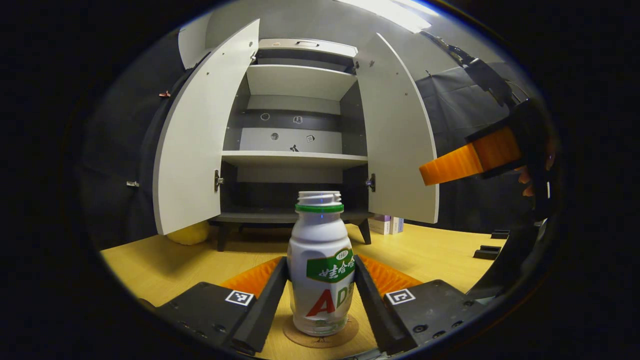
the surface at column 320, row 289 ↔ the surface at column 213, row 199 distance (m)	0.39
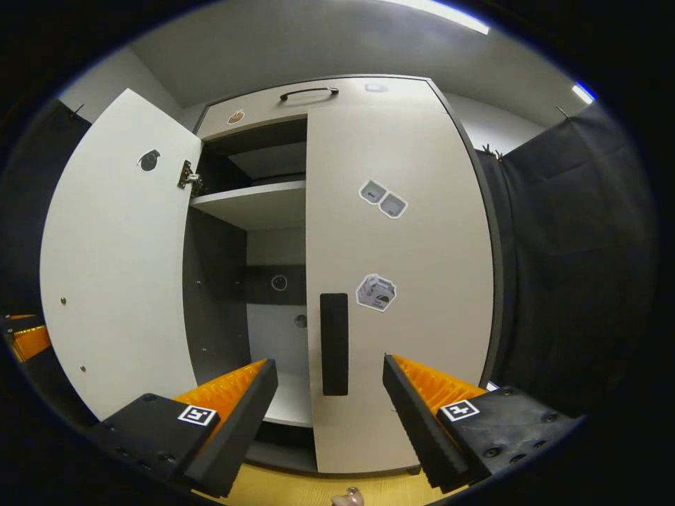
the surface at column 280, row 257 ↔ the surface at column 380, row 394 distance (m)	0.43
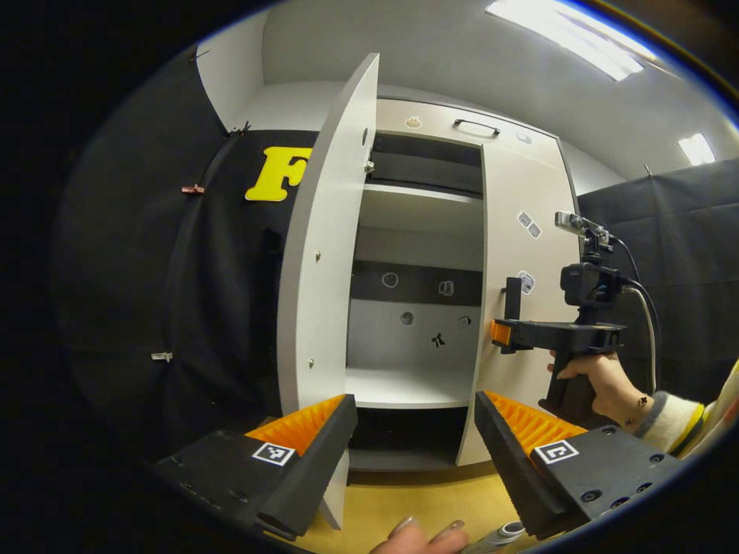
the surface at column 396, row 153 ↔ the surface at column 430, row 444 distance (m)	0.86
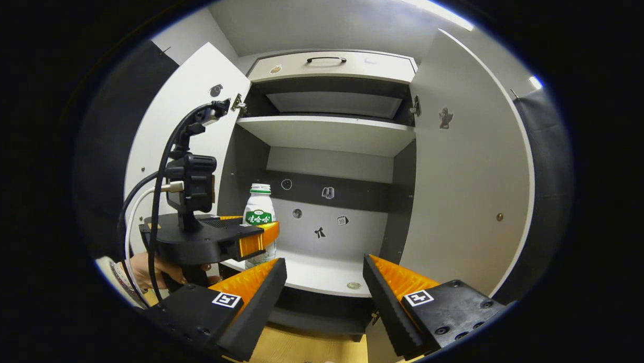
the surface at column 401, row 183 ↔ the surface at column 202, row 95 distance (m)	0.56
